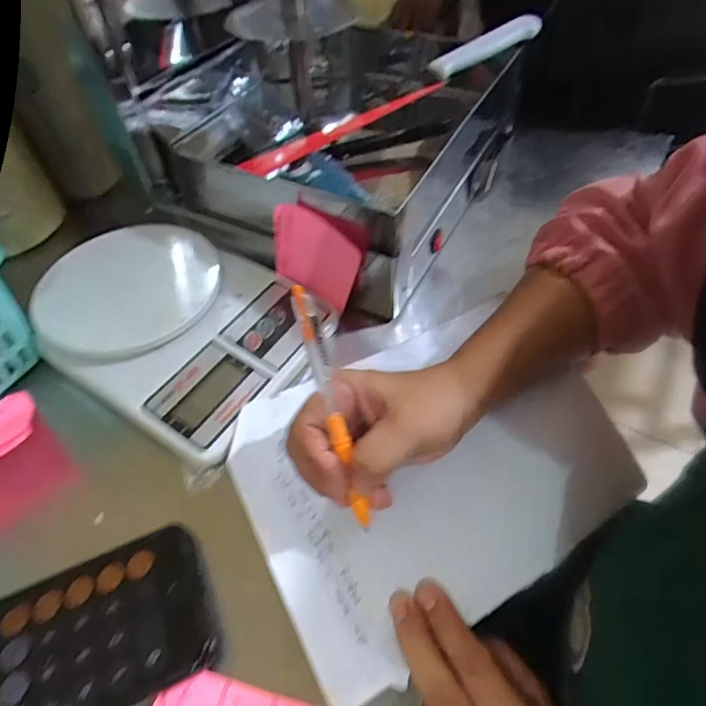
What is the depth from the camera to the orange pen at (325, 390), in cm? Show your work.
Edges: (299, 284), (365, 527)
True size across the view ≈ 13.2 cm
Size in the image = √((365 − 299)² + (527 − 284)²) = 252 px
Focal length ≈ 470 px
Distance = focal length × true size / size in the image = 470 × 13.2 / 252 = 24.6 cm
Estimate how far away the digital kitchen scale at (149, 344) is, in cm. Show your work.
Edges: (69, 251), (274, 394)
True size across the view ≈ 18.5 cm
Size in the image = √((274 − 69)² + (394 − 251)²) = 250 px
Distance = focal length × true size / size in the image = 470 × 18.5 / 250 = 34.8 cm
